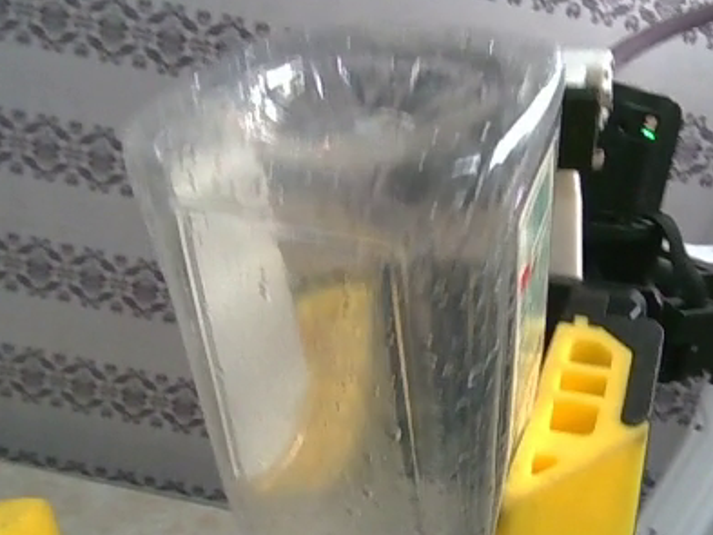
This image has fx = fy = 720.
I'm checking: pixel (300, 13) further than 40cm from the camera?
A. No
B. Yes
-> B
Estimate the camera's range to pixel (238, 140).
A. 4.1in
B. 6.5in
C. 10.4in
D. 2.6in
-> A
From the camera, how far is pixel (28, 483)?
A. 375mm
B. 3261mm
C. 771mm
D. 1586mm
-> C
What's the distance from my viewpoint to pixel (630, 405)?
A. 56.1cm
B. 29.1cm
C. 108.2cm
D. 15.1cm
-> D
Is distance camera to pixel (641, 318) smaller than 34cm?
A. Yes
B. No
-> A
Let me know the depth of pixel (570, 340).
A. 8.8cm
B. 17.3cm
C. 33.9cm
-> B
